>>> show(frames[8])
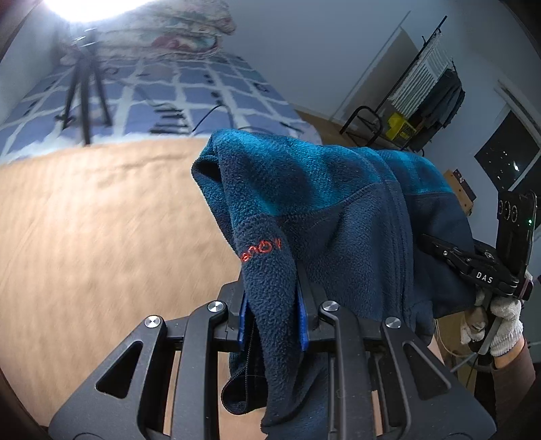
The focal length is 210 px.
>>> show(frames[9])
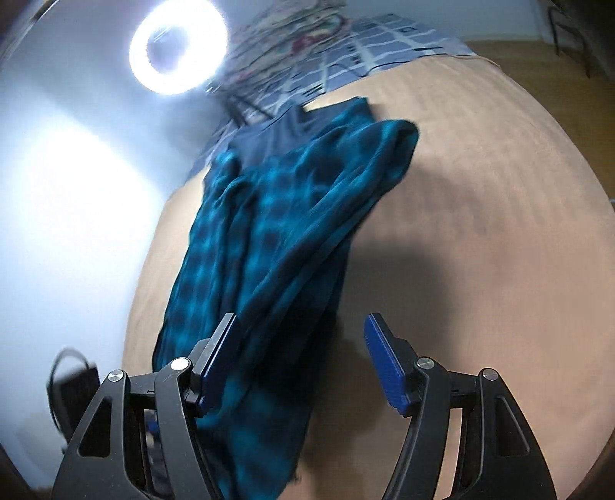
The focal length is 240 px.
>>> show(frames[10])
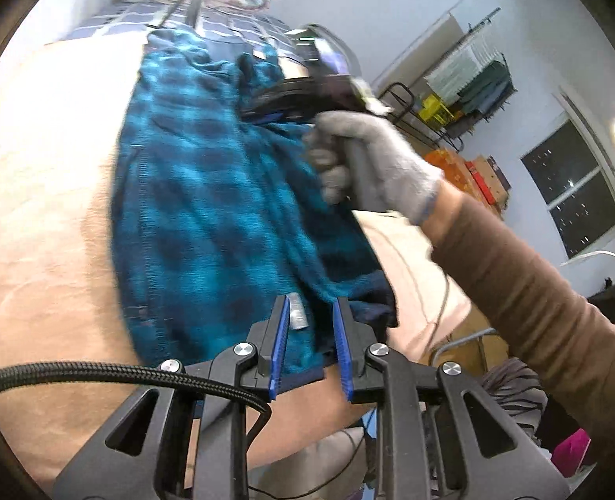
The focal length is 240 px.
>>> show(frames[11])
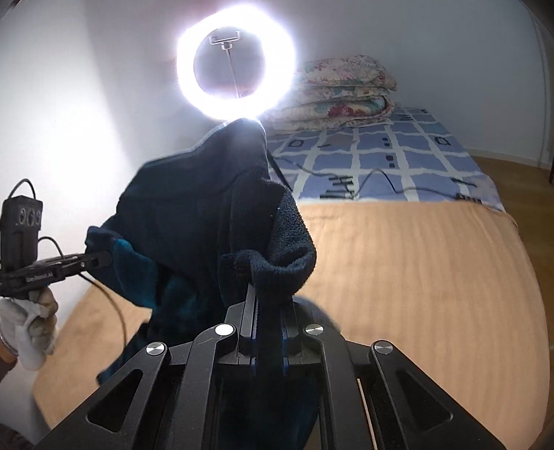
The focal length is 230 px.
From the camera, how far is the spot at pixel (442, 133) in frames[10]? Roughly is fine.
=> Roughly 214 centimeters from the viewpoint.
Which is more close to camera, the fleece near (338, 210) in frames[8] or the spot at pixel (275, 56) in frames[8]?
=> The fleece near (338, 210) in frames[8] is closer.
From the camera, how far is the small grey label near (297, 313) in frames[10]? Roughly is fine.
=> The small grey label near (297, 313) in frames[10] sits about 19 centimeters away.
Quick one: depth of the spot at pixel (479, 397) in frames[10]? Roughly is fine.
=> 5 centimeters from the camera.
